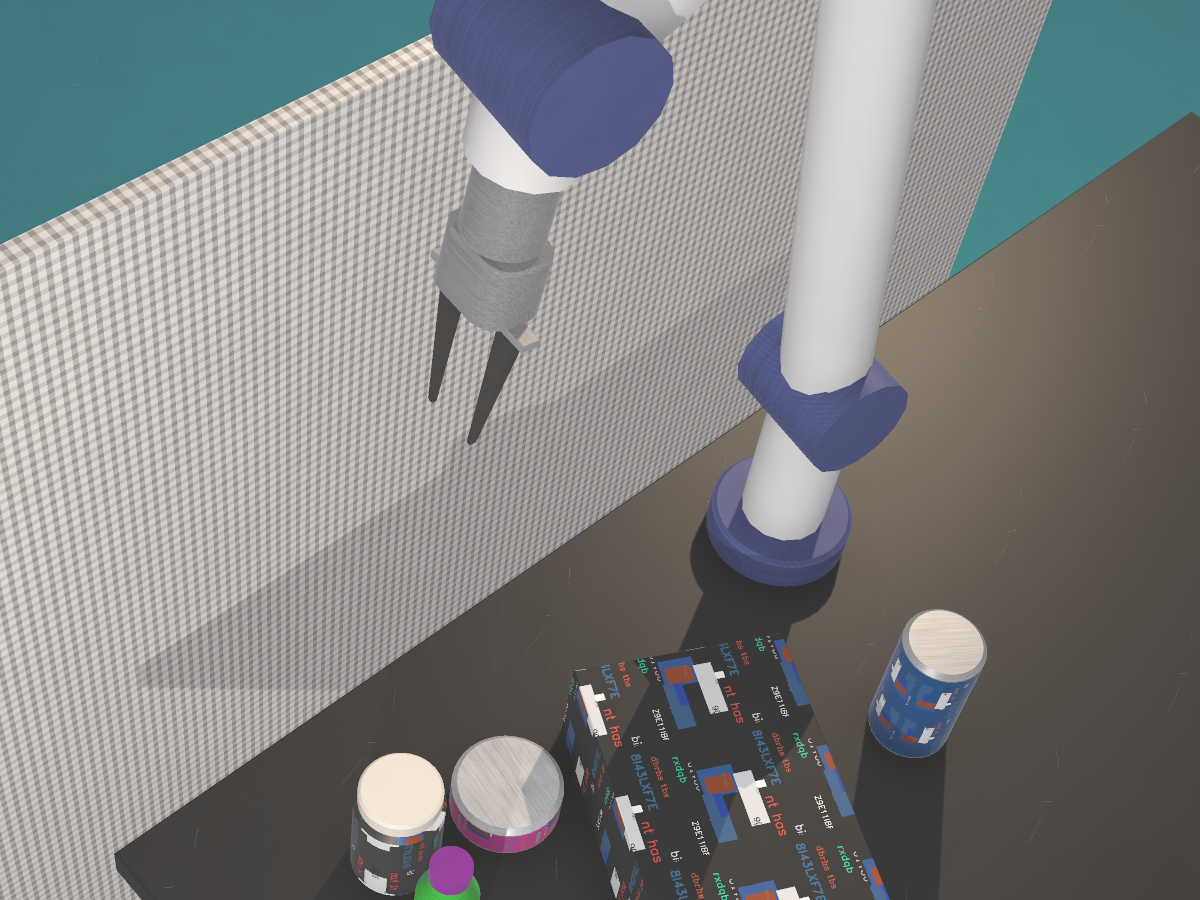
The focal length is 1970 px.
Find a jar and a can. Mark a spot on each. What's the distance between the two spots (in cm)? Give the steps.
Jar: pixel (396, 822), depth ≈ 136.8 cm
Can: pixel (506, 794), depth ≈ 147.0 cm
Gap across the image ≈ 7.1 cm
Depth gap = 147.0 - 136.8 = 10.2 cm
Straight-line distance = √(gap across the image² + depth gap²) = √(7.1² + 10.2²) = 12.4 cm
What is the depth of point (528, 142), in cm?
102.4
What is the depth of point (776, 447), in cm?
157.7
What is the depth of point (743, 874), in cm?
139.7
